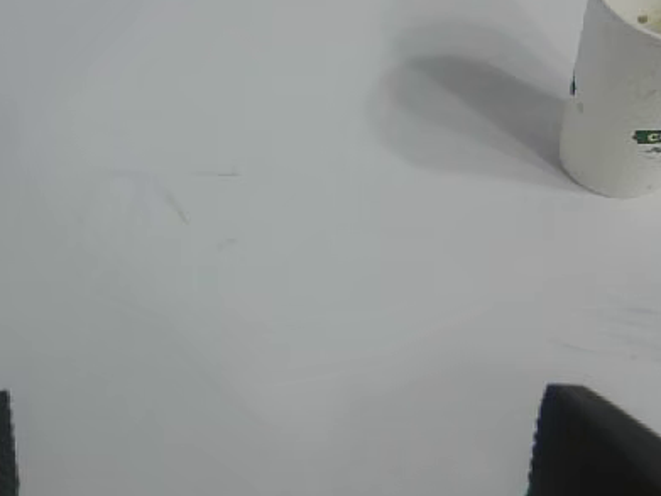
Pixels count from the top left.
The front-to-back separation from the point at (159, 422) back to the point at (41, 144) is 10 cm.
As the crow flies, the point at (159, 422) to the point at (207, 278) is 8 cm.
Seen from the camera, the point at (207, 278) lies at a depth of 44 cm.
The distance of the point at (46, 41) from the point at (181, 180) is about 15 cm.
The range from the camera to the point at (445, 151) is 50 cm.
